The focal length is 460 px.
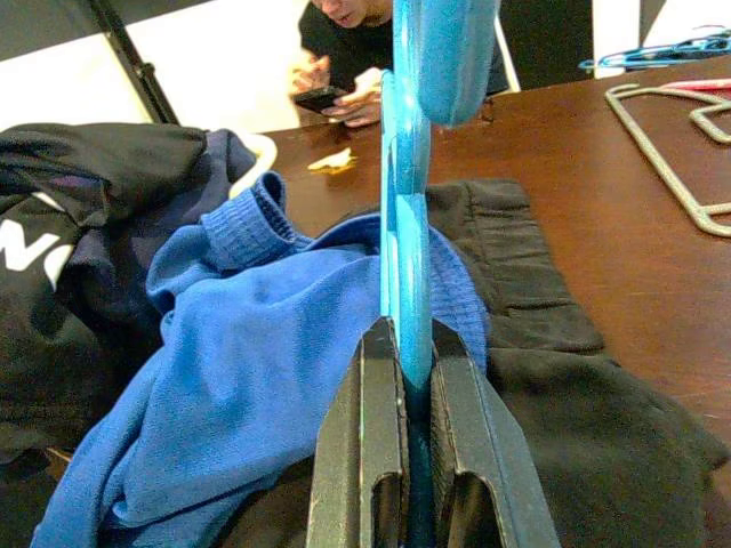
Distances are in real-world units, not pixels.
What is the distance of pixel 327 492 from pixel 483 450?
0.077ft

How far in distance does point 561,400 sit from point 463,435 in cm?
12.2

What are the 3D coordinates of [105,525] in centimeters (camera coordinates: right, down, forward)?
(-8.9, 8.8, 16.1)

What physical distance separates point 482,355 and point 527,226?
0.179 meters

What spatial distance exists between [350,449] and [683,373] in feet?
0.631

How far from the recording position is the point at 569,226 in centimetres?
32.1

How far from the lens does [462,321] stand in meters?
0.186

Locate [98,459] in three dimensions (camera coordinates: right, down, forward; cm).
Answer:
(-9.4, 6.7, 16.6)

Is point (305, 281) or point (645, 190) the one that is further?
point (645, 190)

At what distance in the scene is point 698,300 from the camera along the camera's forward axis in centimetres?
23.3

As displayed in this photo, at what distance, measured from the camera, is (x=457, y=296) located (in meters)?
0.193

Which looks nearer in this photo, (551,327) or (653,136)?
(551,327)

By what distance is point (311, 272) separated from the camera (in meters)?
0.213

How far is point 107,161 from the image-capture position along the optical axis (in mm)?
295

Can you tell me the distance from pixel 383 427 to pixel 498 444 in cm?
1.8

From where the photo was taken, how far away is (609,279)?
0.266 meters

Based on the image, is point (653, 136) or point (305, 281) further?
point (653, 136)

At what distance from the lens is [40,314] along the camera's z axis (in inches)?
9.47

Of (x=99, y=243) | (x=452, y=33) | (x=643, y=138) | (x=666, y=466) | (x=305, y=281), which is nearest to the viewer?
(x=452, y=33)

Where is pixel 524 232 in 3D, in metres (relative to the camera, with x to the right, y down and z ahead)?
(0.112, -0.026, 0.324)

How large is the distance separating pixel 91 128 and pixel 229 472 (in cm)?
26.3

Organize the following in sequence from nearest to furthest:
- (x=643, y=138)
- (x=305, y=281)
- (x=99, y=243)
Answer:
(x=305, y=281), (x=99, y=243), (x=643, y=138)

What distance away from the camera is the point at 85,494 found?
0.524 feet
